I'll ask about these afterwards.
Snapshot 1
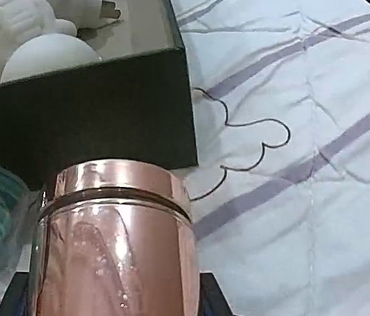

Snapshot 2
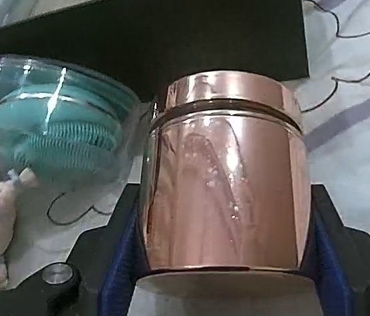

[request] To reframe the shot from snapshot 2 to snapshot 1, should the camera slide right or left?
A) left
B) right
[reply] B
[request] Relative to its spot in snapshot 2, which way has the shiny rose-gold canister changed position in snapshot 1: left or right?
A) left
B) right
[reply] A
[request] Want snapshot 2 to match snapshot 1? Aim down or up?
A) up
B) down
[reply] A
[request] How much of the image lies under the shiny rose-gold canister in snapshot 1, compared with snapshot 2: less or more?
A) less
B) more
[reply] A
